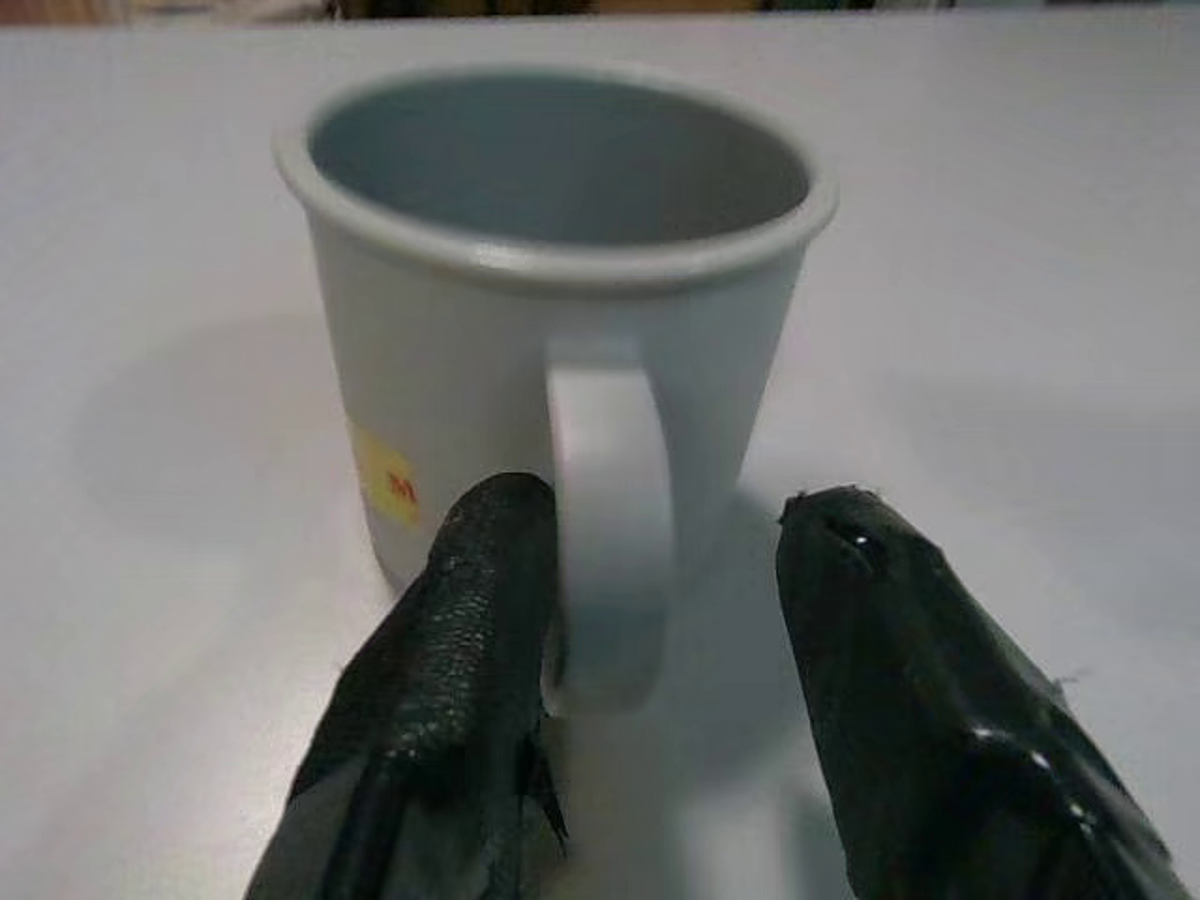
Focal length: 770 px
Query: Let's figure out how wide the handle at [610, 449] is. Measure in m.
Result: About 0.012 metres.
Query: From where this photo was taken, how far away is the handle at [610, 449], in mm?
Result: About 88 millimetres.
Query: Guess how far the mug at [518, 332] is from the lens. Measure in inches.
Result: About 3.8 inches.
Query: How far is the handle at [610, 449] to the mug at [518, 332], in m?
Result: About 0.021 metres.
